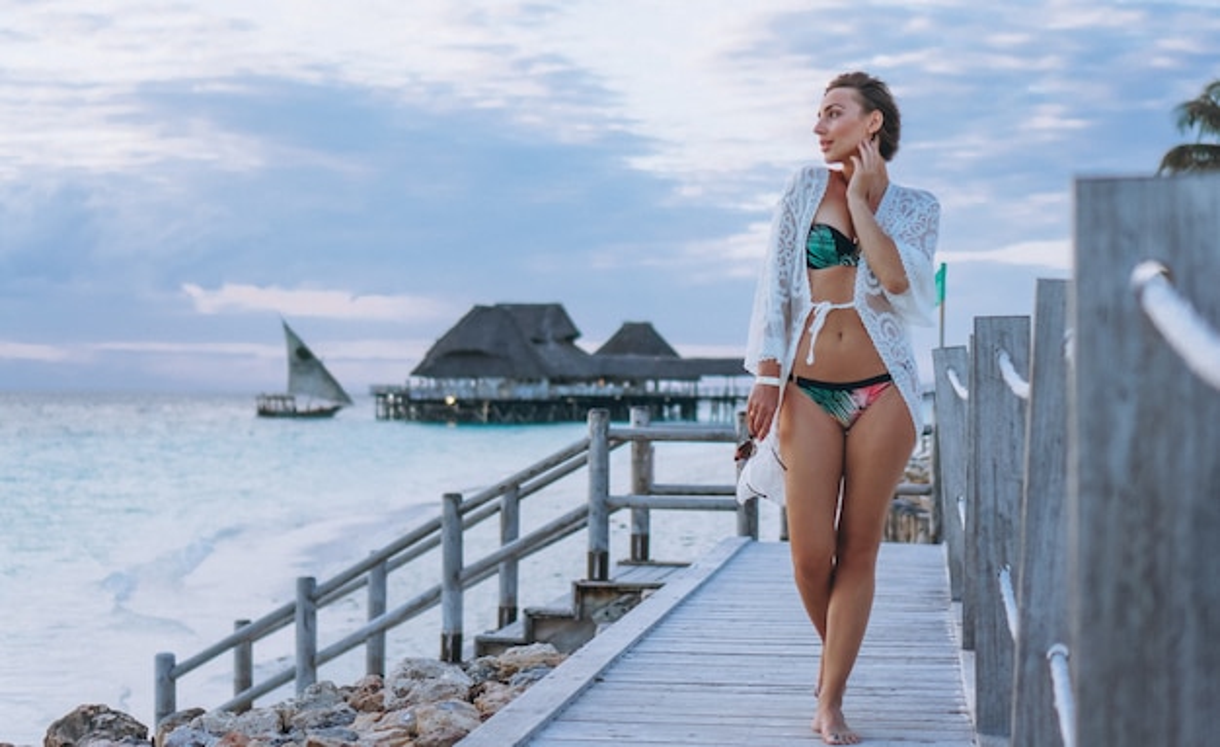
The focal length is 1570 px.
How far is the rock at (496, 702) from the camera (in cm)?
705.5
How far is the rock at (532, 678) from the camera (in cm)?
778.5
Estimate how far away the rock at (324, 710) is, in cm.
778.9
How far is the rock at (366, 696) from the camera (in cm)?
838.3
